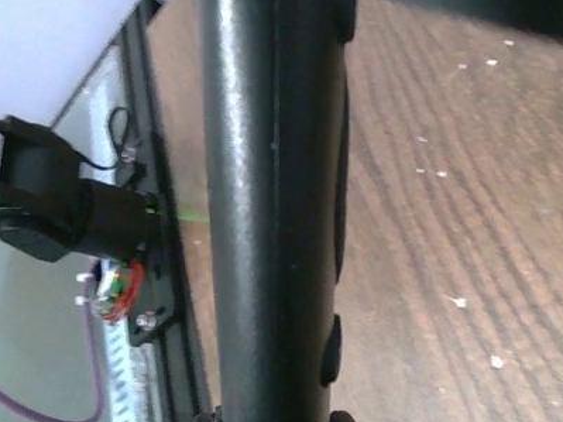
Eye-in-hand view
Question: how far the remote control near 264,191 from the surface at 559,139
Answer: About 231 millimeters, straight-line.

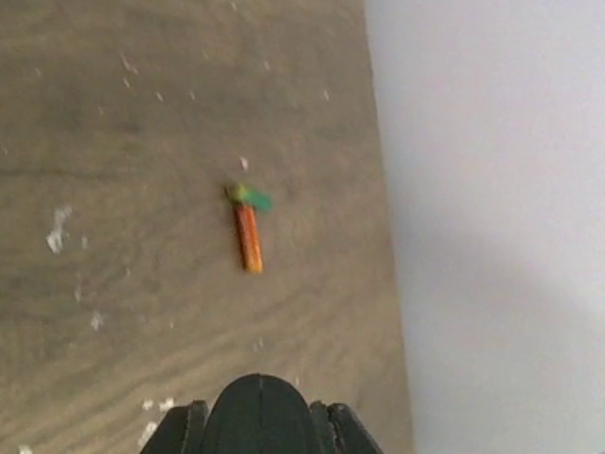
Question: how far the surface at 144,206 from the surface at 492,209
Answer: About 500 millimeters, straight-line.

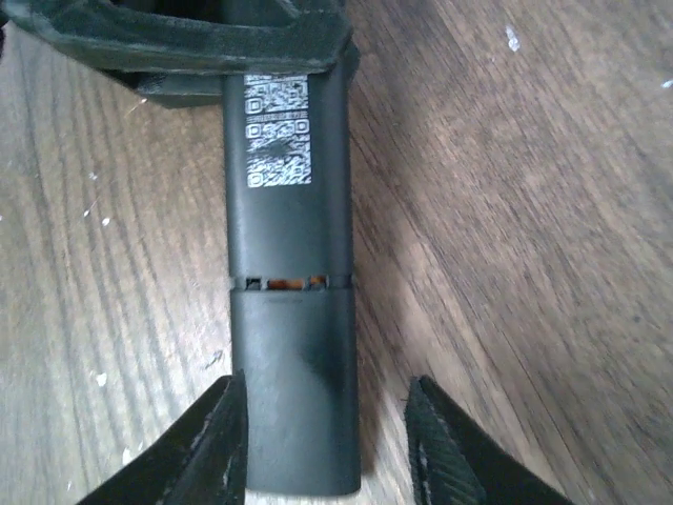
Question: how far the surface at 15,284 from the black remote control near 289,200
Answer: About 165 millimeters, straight-line.

